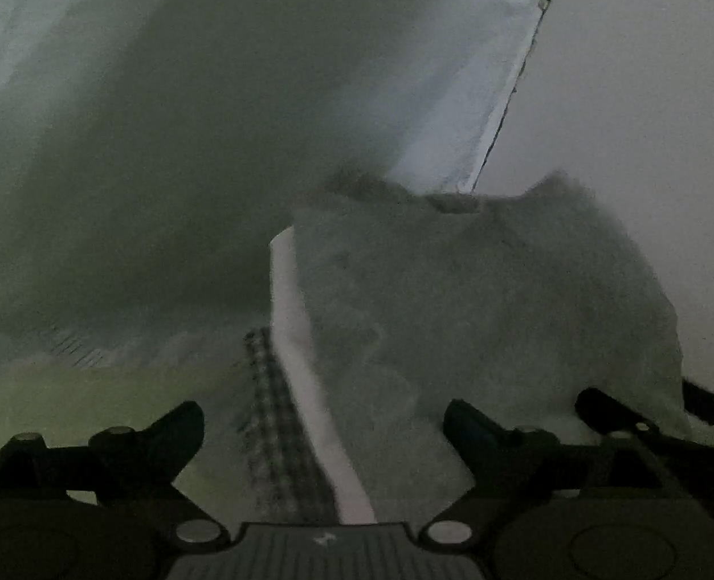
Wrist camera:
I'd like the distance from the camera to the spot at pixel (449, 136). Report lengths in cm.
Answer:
40.2 cm.
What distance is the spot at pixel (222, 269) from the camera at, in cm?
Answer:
39.1 cm.
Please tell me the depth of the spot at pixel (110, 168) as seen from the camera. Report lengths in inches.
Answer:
11.1 in.
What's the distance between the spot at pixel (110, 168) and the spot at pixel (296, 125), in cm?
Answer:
15.7 cm.
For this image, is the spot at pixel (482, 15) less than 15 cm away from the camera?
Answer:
No.
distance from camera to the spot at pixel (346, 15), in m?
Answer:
0.286 m.
